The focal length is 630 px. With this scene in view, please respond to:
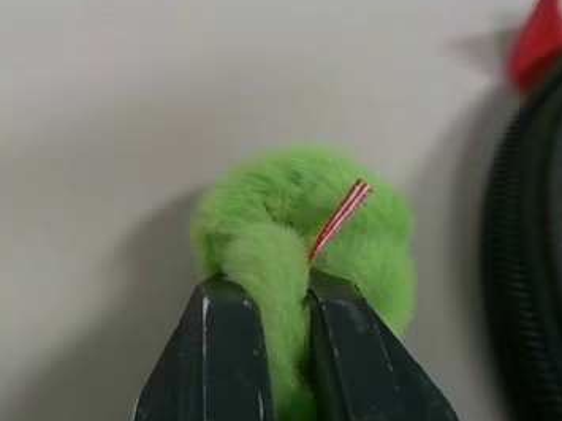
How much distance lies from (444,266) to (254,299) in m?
0.05

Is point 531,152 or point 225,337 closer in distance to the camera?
point 225,337

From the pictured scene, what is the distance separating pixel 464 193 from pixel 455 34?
0.146 ft

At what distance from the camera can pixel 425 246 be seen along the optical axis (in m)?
0.12

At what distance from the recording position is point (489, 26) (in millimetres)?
154

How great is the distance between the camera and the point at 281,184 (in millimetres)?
101

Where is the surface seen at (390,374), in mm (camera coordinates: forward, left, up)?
(70, -12, -18)

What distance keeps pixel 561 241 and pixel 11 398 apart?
9.3cm

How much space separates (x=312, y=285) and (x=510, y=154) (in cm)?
5.9

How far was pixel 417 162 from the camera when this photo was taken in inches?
5.19

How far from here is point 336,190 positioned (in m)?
0.10

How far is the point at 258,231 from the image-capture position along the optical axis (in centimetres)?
9.4

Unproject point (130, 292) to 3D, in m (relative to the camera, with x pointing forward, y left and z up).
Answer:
(0.106, 0.026, -0.014)

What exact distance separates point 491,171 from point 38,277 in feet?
0.29

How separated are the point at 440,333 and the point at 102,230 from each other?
6.4 cm

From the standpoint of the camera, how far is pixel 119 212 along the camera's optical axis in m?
0.11

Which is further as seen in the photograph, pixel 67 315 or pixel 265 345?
pixel 67 315

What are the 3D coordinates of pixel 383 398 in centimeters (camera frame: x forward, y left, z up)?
(6.6, -1.1, -2.0)

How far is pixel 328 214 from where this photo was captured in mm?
101

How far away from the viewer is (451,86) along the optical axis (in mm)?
144
